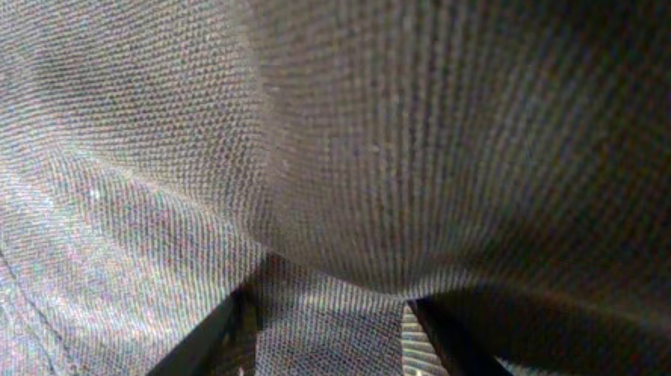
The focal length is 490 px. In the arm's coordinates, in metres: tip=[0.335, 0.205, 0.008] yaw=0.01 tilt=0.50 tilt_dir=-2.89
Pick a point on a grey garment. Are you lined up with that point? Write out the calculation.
Grey garment: pixel (222, 103)
Where the gripper would land: (334, 309)
Error right in the image: about -0.021 m
Error up in the image: about 0.042 m
Image right, in the arm's axes = (cos(yaw), sin(yaw)) = (cos(0.01), sin(0.01)) = (1.000, 0.010)
Image up, in the arm's axes = (-sin(yaw), cos(yaw)) = (-0.010, 1.000)
Move = error right * image right + error up * image up = -0.021 * (1.000, 0.010) + 0.042 * (-0.010, 1.000) = (-0.021, 0.042) m
Goal = tip + move = (0.335, 0.205) + (-0.021, 0.042) = (0.314, 0.247) m
Distance to move = sqrt((-0.021)^2 + 0.042^2) = 0.047 m
Lined up (within 0.02 m)? 0.047 >= 0.02, so no
